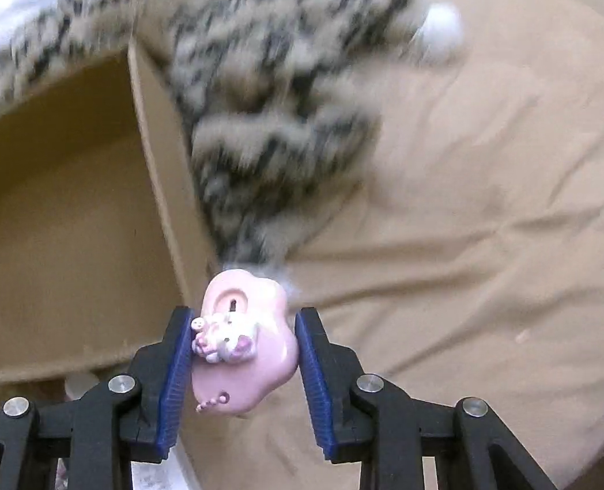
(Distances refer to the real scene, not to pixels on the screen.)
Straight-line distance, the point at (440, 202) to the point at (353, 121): 97 millimeters.
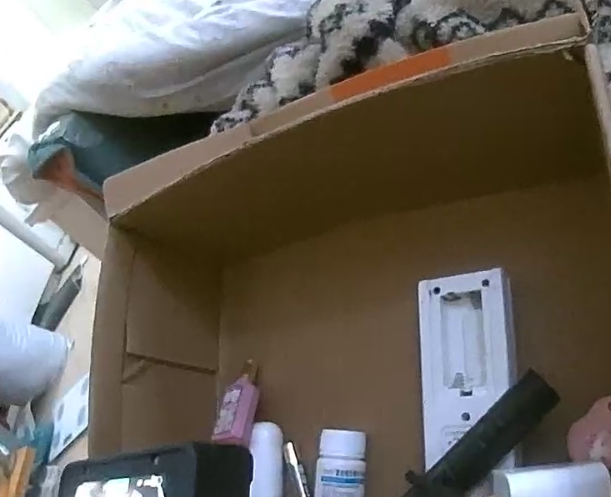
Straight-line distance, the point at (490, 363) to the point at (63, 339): 2145 millimeters.
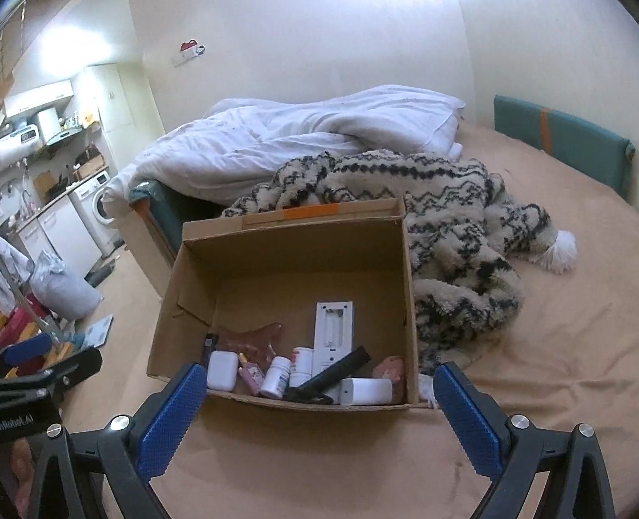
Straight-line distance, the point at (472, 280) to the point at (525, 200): 480 millimeters.
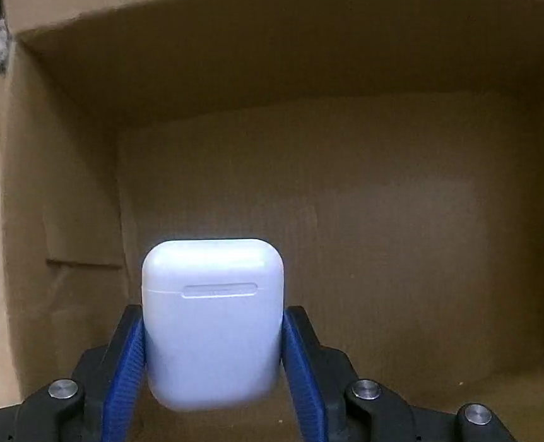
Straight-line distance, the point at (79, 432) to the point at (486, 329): 217 millimeters.
